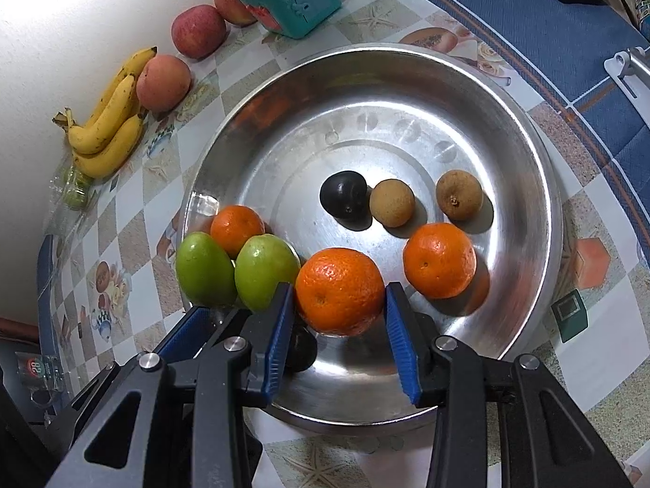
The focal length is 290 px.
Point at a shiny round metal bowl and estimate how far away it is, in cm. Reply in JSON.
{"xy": [408, 113], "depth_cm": 17.8}
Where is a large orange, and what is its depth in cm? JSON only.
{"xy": [338, 284], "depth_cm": 11.0}
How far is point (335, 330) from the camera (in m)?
0.113
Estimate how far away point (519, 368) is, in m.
0.063
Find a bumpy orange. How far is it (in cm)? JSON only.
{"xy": [237, 223], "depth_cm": 17.2}
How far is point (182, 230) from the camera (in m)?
0.186
